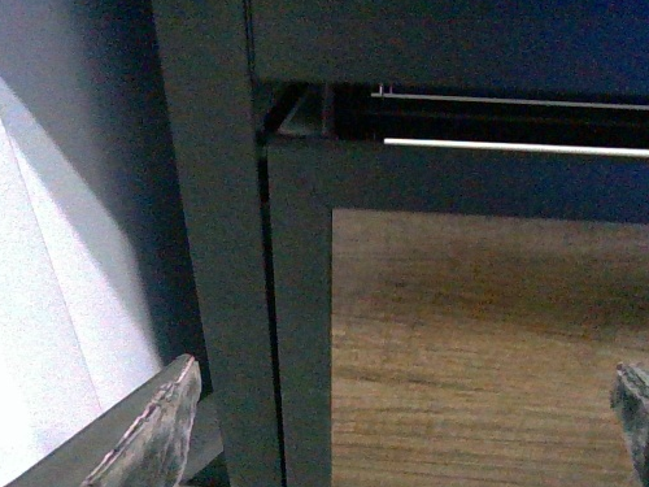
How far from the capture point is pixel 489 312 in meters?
0.239

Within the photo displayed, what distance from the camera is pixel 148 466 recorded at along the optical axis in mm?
81

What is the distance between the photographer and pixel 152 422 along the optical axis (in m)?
0.082

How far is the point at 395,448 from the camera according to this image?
295mm

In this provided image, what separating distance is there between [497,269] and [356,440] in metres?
0.136

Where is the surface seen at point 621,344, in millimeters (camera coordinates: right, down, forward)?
(144, 49, 239)

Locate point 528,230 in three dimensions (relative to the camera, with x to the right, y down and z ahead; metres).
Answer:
(0.086, -0.005, 0.214)

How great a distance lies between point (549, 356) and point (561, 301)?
0.112 feet

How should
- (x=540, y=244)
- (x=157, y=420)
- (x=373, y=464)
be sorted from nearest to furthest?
1. (x=157, y=420)
2. (x=540, y=244)
3. (x=373, y=464)

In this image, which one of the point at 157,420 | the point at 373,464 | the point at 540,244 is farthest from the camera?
the point at 373,464

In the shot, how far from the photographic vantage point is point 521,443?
0.926 feet

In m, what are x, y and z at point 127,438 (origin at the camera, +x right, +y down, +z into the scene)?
(-0.029, 0.028, 0.076)

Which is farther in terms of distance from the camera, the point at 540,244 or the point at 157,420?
the point at 540,244

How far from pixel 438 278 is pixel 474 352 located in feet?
0.163

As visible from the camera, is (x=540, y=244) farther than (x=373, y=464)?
No

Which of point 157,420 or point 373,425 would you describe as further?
point 373,425

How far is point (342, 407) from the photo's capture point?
0.280 m

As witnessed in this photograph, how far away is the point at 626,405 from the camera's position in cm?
9.1

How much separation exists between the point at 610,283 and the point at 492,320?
0.055 metres

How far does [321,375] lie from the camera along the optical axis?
26.1 cm

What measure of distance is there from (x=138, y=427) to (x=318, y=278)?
0.154 m

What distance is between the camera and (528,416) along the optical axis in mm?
271

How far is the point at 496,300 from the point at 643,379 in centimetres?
14.9
